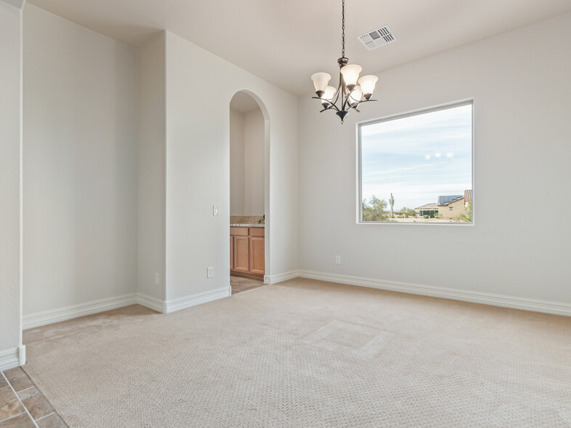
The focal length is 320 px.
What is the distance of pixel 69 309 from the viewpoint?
330cm

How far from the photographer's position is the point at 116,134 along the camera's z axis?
12.2 feet

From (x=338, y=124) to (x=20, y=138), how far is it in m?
3.83

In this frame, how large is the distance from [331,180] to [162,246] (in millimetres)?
2690

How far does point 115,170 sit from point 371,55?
11.1 ft

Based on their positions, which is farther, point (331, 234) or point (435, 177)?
point (331, 234)

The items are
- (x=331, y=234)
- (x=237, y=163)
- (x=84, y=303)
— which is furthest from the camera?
(x=237, y=163)

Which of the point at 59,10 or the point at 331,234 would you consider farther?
the point at 331,234

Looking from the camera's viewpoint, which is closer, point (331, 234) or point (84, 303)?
point (84, 303)

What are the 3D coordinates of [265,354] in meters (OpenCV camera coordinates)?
(-0.15, 1.05, 2.42)

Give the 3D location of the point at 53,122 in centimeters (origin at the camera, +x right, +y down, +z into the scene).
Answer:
(-229, -90, 323)

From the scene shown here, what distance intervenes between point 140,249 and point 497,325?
385cm

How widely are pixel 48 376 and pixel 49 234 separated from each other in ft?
5.24

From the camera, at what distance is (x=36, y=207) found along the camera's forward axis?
312 centimetres

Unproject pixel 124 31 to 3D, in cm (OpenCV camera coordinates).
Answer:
(-175, -198, 352)

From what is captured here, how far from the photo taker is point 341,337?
108 inches

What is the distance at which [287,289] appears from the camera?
4512mm

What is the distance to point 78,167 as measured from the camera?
3401 millimetres

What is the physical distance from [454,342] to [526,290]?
1496 mm

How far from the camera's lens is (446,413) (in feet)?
5.49

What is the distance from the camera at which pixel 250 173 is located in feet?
22.0

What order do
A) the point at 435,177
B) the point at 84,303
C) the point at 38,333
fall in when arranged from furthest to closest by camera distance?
the point at 435,177 → the point at 84,303 → the point at 38,333

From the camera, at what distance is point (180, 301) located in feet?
11.9
